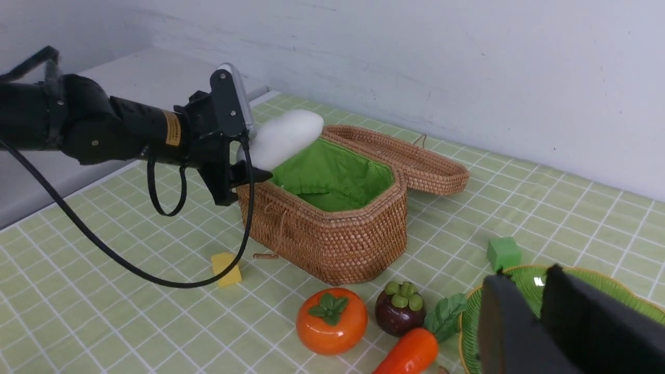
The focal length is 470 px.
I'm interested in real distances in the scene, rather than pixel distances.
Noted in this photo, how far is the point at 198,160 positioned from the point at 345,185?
0.300m

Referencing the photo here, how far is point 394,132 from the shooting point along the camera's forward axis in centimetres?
102.0

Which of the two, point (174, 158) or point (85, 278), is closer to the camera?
point (174, 158)

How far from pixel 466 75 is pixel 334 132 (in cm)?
26.4

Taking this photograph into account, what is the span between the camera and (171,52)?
4.996 ft

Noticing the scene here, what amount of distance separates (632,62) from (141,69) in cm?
127.7

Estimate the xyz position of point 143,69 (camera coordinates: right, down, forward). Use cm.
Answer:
(-59.9, -37.8, 142.1)

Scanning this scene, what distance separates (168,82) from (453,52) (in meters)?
0.836

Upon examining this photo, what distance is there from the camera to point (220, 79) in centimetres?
50.3

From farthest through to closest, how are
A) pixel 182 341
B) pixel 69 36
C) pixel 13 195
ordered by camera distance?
pixel 69 36 → pixel 13 195 → pixel 182 341

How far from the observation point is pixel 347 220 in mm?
600

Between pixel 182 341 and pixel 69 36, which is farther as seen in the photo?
pixel 69 36

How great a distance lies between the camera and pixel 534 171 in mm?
870

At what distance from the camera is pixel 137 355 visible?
2.013 feet

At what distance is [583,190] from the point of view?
2.660 ft

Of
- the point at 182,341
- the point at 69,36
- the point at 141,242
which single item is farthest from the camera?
the point at 69,36

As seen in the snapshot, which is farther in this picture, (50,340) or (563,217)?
(563,217)

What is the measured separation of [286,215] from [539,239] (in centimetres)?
38.8

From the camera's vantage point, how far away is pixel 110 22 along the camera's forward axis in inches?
62.09

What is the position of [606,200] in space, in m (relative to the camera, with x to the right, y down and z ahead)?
(0.436, 0.009, 0.784)

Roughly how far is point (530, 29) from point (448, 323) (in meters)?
0.479

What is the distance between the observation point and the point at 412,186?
719 millimetres

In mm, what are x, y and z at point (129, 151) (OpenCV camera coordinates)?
(-210, -43, 466)
